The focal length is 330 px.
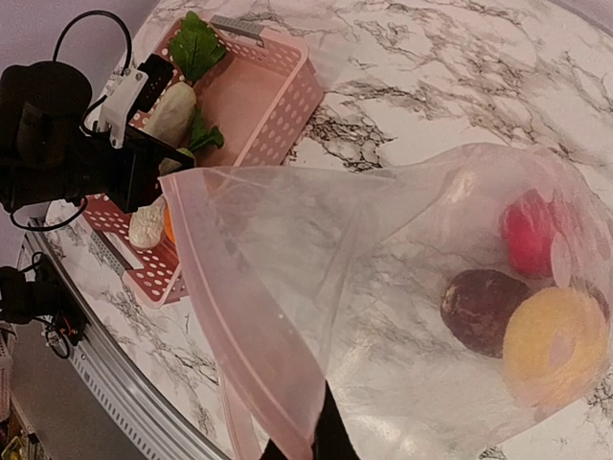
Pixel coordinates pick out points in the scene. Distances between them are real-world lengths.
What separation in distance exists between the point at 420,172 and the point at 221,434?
15.00 inches

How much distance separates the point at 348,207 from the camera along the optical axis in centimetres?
32.6

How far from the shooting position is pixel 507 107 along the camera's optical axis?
10.84 inches

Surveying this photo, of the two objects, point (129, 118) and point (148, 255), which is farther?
point (148, 255)

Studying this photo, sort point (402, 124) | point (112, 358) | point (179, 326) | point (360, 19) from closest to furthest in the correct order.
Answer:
point (402, 124) → point (360, 19) → point (179, 326) → point (112, 358)

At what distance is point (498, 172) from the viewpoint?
0.274 metres

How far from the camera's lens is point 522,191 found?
26.2 cm

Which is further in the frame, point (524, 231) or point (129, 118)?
point (129, 118)

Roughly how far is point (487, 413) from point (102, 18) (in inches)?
32.39

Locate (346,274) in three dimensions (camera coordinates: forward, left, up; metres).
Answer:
(0.310, -0.045, -0.045)

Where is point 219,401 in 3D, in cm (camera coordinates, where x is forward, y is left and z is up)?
(35.4, 9.5, -21.0)

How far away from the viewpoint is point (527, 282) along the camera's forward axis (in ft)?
0.804

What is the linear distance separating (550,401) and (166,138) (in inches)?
19.85

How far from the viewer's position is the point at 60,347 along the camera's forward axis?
0.481 metres

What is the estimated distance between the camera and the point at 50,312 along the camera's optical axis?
45.2cm

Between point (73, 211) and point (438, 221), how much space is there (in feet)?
1.874

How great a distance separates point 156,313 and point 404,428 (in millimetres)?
331

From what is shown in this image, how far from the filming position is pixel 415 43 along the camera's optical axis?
0.314 meters

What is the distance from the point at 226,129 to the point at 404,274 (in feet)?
0.858

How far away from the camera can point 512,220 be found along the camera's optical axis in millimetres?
261

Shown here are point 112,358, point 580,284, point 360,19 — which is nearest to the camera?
point 580,284

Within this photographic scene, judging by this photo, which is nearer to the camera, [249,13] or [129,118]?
[129,118]

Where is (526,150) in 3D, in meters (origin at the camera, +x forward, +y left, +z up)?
(0.266, -0.224, 0.075)
